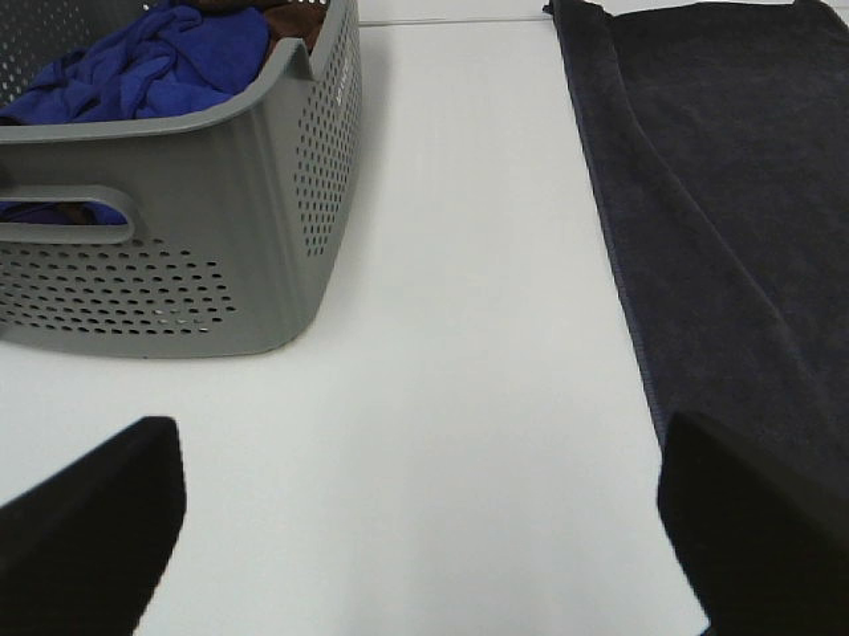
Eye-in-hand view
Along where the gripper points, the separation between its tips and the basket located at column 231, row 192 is 20.2 centimetres.
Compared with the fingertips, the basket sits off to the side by 8.6 centimetres left.
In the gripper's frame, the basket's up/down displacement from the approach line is 0.6 centimetres up.
